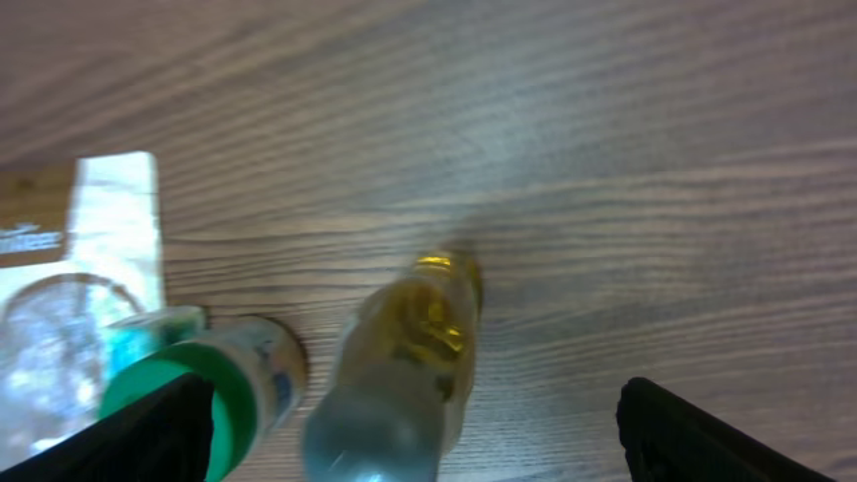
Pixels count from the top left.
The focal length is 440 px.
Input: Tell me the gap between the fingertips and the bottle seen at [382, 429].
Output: 1.1 cm
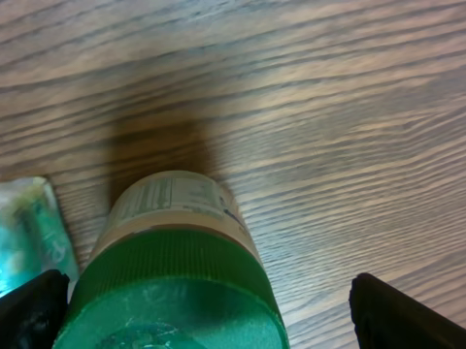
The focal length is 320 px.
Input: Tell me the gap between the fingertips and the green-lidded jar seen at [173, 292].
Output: 2.2 cm
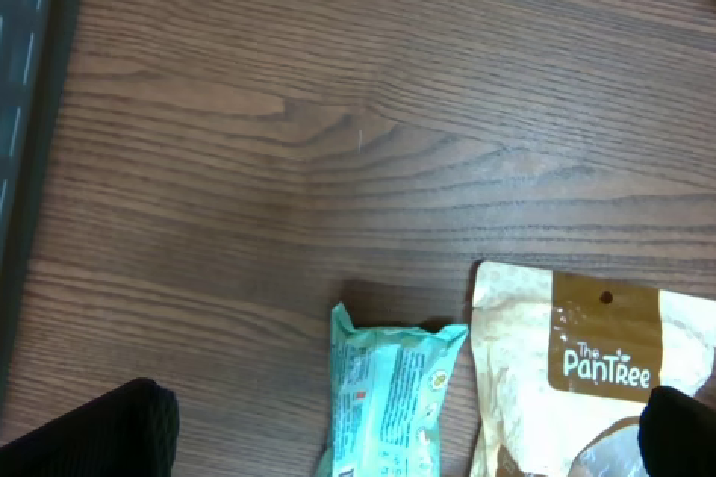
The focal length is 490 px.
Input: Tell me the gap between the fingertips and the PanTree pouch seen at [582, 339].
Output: 20.7 cm
